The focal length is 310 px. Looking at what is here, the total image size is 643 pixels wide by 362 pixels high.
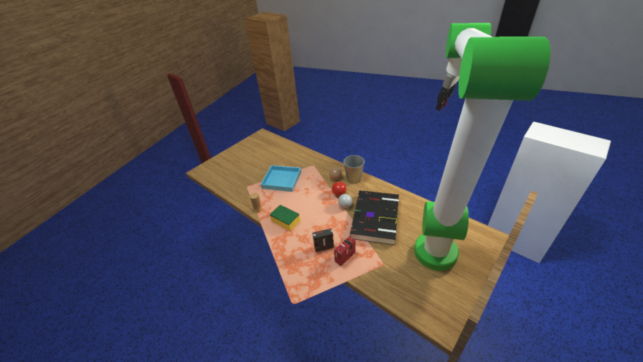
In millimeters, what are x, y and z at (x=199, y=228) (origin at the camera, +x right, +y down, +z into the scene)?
(-927, 358, 2390)

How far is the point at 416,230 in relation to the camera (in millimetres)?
1155

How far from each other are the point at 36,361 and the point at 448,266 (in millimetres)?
2202

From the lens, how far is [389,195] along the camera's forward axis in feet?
4.14

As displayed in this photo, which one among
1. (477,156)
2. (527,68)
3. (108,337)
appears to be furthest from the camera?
(108,337)

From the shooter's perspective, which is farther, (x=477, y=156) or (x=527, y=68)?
(x=477, y=156)

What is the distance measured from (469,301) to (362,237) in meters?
0.38

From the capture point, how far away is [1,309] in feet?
6.47

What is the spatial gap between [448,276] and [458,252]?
8.9 cm

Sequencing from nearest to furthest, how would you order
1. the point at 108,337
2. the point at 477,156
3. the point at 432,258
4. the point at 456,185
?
the point at 477,156
the point at 456,185
the point at 432,258
the point at 108,337

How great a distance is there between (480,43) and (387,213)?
29.47 inches

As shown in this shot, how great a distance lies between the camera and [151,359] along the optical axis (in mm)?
1681

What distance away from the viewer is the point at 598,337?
1.61m

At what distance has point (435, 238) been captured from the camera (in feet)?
3.20

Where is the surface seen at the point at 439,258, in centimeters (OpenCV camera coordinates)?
(38.3, 25.0, 101.8)

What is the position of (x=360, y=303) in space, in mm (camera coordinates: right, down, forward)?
(230, 718, 1841)

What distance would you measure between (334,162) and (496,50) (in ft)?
3.35

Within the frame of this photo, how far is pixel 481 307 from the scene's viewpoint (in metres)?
0.71

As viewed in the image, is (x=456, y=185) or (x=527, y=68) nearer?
(x=527, y=68)

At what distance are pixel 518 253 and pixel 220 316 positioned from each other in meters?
1.90

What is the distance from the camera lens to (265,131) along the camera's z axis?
5.812 feet

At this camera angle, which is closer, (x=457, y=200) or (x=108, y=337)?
(x=457, y=200)

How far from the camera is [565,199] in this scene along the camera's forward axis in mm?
1649
